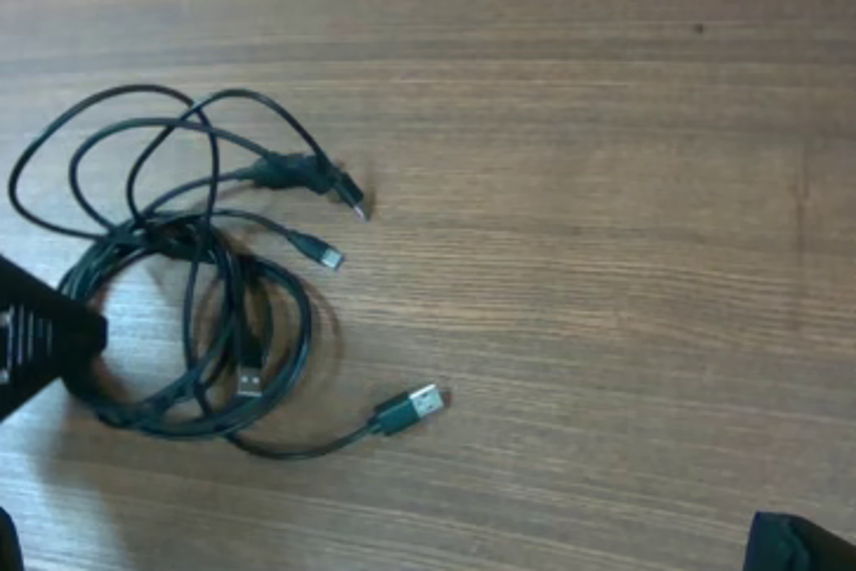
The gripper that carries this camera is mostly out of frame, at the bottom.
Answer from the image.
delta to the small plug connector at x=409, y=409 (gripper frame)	0.2 inches to the right, 5.0 inches down, 8.4 inches forward
